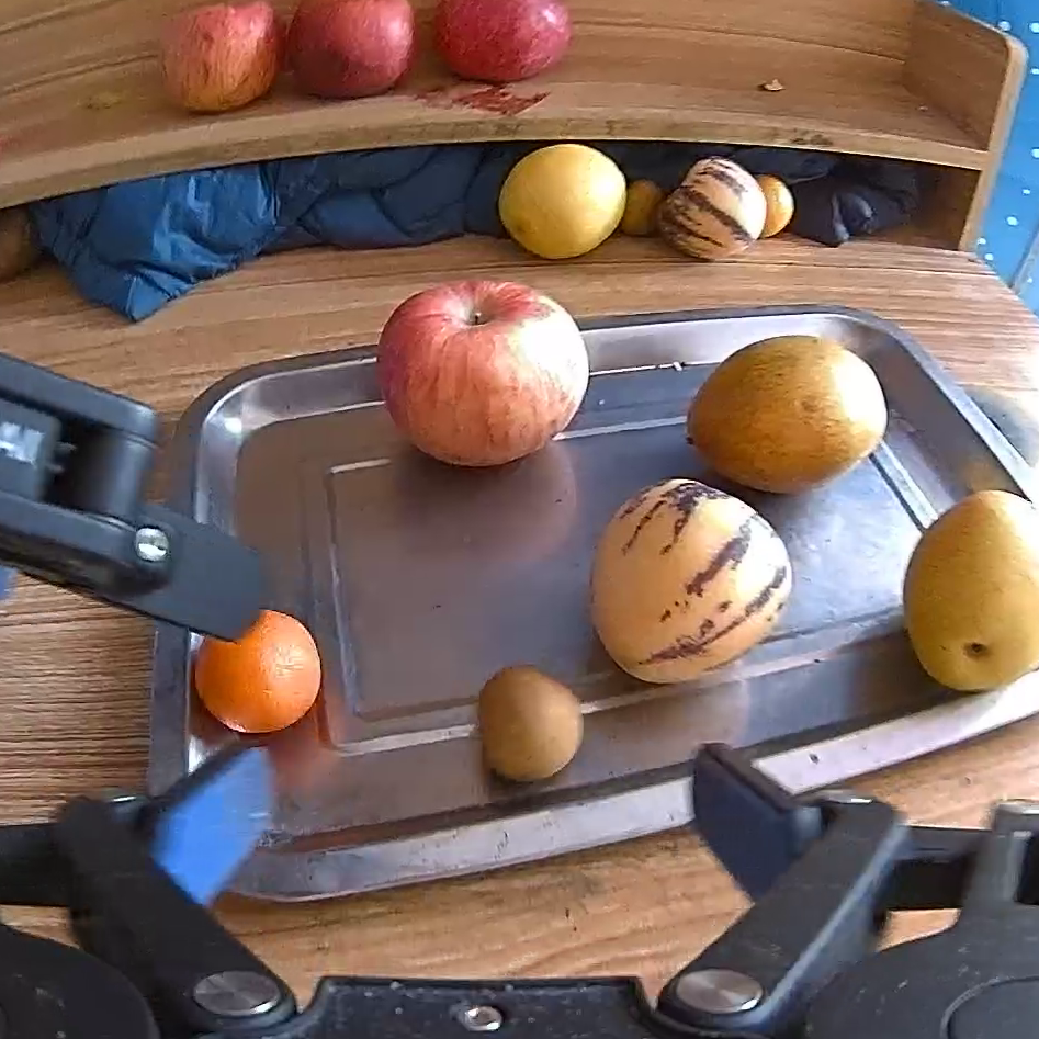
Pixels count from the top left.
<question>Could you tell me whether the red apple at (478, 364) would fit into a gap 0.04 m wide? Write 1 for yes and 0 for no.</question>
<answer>0</answer>
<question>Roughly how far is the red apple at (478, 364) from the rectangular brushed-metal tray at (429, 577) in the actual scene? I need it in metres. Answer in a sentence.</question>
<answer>The straight-line distance between the red apple at (478, 364) and the rectangular brushed-metal tray at (429, 577) is 0.066 m.</answer>
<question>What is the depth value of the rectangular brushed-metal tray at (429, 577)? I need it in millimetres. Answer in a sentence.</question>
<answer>The rectangular brushed-metal tray at (429, 577) appears at a camera distance of 251 mm.</answer>
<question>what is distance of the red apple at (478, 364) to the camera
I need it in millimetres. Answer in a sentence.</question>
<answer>The red apple at (478, 364) sits 242 mm from the camera.</answer>
